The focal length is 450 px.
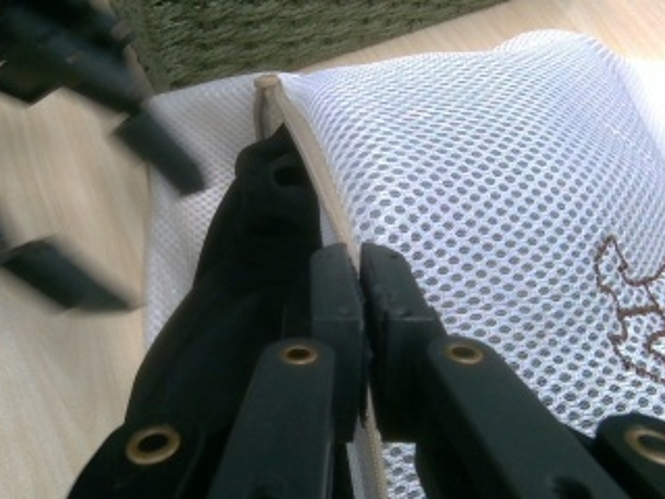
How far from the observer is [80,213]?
23.9 centimetres

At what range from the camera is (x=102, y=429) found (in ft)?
0.667

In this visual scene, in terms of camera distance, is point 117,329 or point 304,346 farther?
point 117,329

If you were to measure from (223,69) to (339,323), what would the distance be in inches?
9.61

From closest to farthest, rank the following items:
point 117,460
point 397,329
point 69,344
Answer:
point 117,460, point 397,329, point 69,344

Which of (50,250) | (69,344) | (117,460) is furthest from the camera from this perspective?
(69,344)

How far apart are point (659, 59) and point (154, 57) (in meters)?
0.358

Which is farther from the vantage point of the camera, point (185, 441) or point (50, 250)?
point (50, 250)

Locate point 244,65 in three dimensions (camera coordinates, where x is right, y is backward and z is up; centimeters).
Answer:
(-5.6, -28.0, 11.5)

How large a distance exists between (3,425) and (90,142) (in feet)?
0.513

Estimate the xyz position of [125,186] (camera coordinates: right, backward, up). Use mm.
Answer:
(-118, -250, 36)

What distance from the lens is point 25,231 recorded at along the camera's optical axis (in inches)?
9.18

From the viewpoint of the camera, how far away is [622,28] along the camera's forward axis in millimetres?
353

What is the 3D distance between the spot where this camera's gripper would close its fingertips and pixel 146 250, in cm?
15.7

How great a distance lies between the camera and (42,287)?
149 millimetres

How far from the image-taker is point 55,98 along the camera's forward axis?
267mm

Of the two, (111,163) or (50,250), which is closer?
(50,250)

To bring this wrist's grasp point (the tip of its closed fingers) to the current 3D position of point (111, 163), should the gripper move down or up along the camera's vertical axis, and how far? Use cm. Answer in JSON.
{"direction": "up", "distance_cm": 5.6}

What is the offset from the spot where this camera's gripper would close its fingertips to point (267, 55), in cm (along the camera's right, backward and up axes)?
(-4.5, -17.0, 12.9)

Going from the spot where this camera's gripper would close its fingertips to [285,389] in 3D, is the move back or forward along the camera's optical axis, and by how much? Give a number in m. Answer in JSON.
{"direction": "back", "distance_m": 0.051}

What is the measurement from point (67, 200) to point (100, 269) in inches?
1.87

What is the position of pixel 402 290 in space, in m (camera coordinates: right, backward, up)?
(0.013, -0.085, -0.008)

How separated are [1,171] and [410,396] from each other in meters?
0.270

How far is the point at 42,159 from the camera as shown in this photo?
0.823ft

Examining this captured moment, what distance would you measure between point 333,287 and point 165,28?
0.694 feet

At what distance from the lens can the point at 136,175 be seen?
0.254m

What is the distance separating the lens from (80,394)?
20.8 cm
